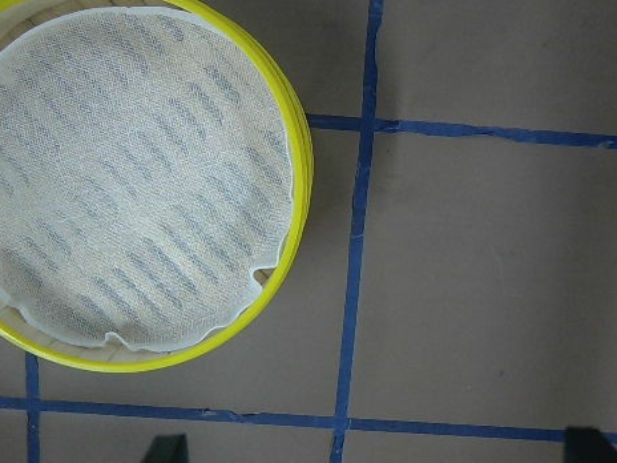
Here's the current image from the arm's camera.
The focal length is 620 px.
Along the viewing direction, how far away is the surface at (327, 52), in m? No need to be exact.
It's about 0.44 m away.
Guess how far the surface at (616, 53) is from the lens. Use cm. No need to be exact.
It's roughly 44 cm from the lens.
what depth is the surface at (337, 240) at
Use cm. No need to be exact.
Roughly 47 cm.
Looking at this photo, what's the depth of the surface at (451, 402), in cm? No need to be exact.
The camera is 50 cm from the surface at (451, 402).
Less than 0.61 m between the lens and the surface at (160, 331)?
yep
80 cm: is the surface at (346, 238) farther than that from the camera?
nope
